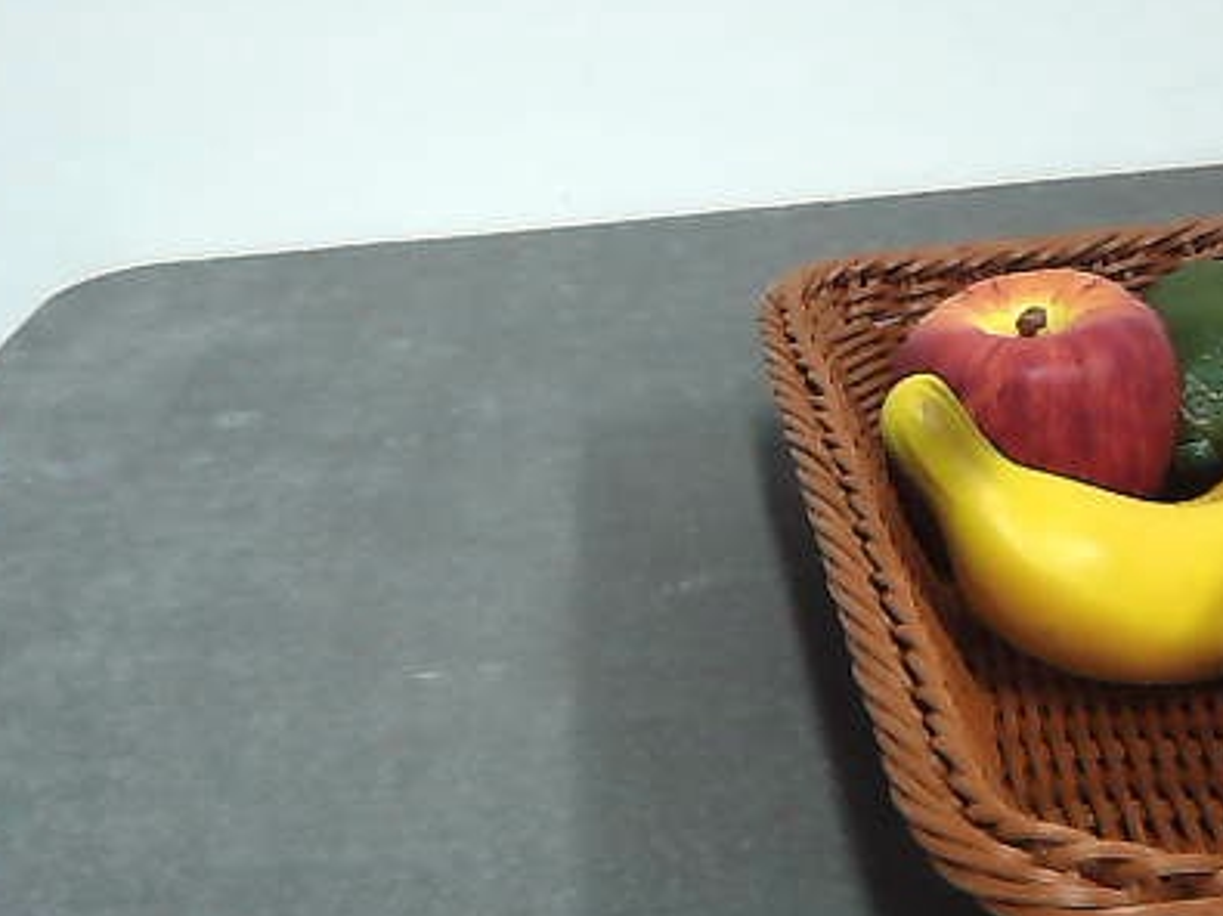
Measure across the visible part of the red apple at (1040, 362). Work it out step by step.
Physical size: about 6.4 cm
Edges: (919, 322), (1177, 408)
Apparent size = sqrt((1177 - 919)^2 + (408 - 322)^2) = 272 px
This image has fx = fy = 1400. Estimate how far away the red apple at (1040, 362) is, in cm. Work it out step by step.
Distance = focal length * physical size / apparent size = 1400 * 6.4 / 272 = 32.9 cm
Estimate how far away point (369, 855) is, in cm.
31.9
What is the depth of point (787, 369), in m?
0.371
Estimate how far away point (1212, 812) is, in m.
0.289
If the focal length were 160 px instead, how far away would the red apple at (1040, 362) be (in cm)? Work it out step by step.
Distance = focal length * physical size / apparent size = 160 * 6.4 / 272 = 3.8 cm
